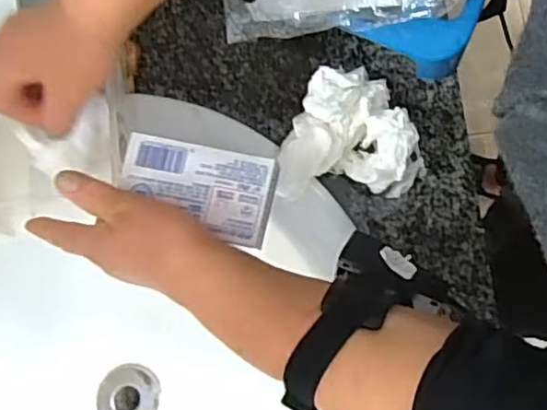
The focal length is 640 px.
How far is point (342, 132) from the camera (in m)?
0.469
